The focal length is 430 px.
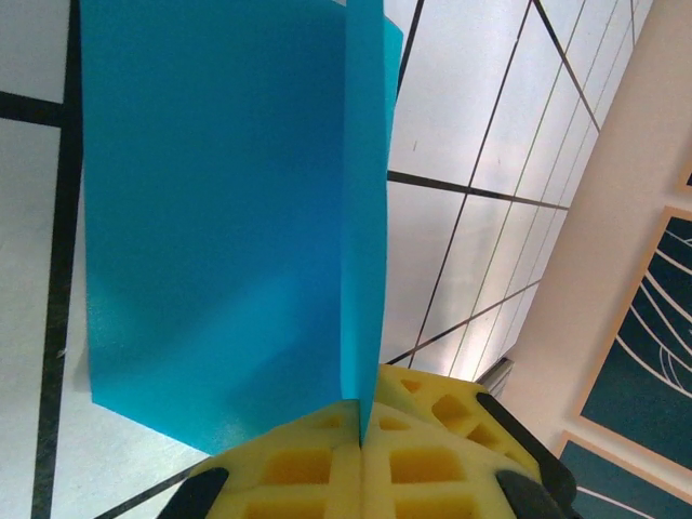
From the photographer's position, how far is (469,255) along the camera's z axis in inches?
11.18

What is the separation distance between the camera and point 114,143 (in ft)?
0.260

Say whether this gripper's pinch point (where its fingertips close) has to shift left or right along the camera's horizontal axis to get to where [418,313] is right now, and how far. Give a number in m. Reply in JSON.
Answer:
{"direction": "right", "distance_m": 0.042}

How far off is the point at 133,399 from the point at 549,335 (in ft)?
2.140

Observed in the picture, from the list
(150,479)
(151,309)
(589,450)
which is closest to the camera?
(151,309)

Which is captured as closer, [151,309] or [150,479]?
[151,309]

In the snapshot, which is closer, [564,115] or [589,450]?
[564,115]

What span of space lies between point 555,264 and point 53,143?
26.03 inches

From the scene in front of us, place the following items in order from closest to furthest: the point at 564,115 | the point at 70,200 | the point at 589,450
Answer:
the point at 70,200 < the point at 564,115 < the point at 589,450

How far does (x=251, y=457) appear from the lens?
0.216 ft

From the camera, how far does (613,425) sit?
60.4 centimetres

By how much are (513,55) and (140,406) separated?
0.228m

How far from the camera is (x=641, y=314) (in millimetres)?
575

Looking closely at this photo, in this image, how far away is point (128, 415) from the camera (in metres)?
0.104

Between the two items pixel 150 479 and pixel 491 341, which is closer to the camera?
pixel 150 479

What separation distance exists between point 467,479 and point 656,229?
639mm

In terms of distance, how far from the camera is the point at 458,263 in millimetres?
271

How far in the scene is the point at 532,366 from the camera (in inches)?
25.93

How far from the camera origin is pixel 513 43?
213 mm

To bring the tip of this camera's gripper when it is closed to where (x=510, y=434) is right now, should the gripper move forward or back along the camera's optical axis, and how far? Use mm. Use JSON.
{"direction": "forward", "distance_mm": 37}

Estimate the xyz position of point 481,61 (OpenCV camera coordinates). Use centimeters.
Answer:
(6.2, -9.1, 19.2)

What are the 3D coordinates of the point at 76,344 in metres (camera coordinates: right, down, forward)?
(-0.056, 0.017, 0.088)

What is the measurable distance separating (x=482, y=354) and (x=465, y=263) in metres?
0.199

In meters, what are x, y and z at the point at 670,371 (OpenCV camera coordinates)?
(0.435, 0.145, 0.563)

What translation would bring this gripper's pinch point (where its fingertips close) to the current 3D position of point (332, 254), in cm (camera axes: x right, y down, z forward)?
(-0.4, -3.6, 1.3)

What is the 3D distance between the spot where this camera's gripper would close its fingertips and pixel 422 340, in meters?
0.183
